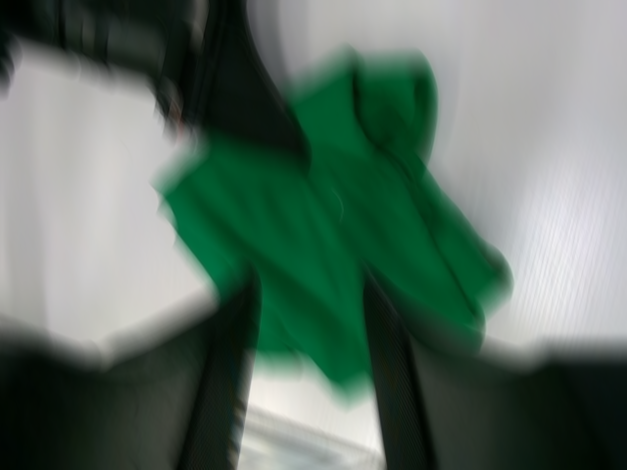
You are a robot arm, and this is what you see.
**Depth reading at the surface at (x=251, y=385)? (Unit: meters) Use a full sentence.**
The surface at (x=251, y=385) has a depth from the camera of 0.343 meters.

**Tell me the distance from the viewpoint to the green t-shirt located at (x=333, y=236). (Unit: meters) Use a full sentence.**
The camera sees the green t-shirt located at (x=333, y=236) at a depth of 0.263 meters.

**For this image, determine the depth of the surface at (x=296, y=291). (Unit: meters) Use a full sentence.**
Judging by eye, the surface at (x=296, y=291) is 0.278 meters from the camera.

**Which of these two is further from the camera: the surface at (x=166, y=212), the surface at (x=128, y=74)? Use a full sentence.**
Of the surface at (x=166, y=212) and the surface at (x=128, y=74), the more distant from the viewpoint is the surface at (x=166, y=212).

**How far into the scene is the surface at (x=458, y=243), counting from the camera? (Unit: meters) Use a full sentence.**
In this image, the depth of the surface at (x=458, y=243) is roughly 0.242 meters.

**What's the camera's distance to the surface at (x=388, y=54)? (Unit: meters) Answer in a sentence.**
The distance from the camera to the surface at (x=388, y=54) comes out to 0.253 meters.

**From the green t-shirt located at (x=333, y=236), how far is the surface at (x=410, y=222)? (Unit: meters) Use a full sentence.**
distance from the green t-shirt located at (x=333, y=236) to the surface at (x=410, y=222) is roughly 0.052 meters

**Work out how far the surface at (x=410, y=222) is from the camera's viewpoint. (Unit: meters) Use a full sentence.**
The surface at (x=410, y=222) has a depth from the camera of 0.246 meters.

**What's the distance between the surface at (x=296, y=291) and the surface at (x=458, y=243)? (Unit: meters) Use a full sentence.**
The 3D distance between the surface at (x=296, y=291) and the surface at (x=458, y=243) comes to 0.116 meters.

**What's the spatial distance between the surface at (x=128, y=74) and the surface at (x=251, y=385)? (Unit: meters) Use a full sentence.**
Going straight from the surface at (x=128, y=74) to the surface at (x=251, y=385) covers 0.264 meters.

